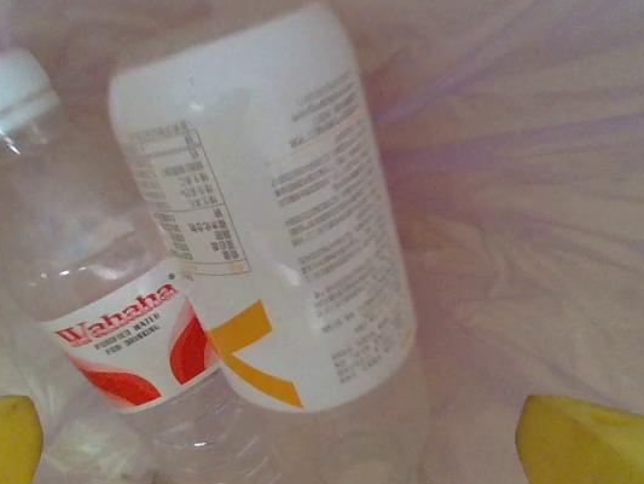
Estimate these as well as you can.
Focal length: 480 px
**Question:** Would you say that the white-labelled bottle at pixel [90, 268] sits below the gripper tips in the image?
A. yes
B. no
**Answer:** B

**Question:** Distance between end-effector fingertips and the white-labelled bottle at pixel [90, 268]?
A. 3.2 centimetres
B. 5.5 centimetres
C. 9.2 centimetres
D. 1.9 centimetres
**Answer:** C

